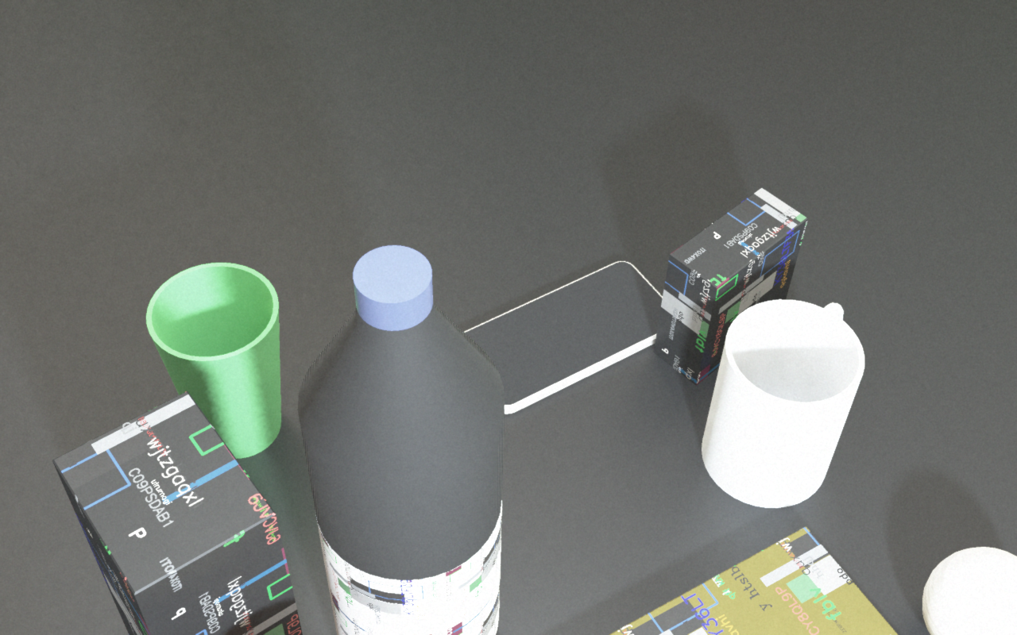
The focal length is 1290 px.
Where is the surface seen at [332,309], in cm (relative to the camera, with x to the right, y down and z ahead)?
(-12.1, -0.5, 88.7)

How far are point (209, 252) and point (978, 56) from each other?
0.656 metres

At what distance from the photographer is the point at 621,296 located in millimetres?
890

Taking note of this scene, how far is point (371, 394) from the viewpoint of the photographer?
506 millimetres

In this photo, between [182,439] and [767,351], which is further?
[767,351]

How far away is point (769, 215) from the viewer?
0.817m

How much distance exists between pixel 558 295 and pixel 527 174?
13.3cm

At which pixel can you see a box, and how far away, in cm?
[725, 280], 78.0 cm

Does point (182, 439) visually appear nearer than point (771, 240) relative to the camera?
Yes

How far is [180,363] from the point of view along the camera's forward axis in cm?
72.1

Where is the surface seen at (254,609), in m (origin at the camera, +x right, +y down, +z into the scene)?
(-0.122, 0.140, 0.619)

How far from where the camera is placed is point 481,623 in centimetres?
64.6

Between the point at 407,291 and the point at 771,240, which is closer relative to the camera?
the point at 407,291

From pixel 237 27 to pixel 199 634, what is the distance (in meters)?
0.635

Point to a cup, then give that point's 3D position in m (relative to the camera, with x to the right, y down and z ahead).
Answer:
[218, 327], at (-0.179, 0.006, 0.793)

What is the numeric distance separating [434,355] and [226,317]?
31.7 centimetres

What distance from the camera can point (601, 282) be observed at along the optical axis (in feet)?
2.946

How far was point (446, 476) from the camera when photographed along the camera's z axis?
1.719 feet

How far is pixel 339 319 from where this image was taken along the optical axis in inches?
34.72
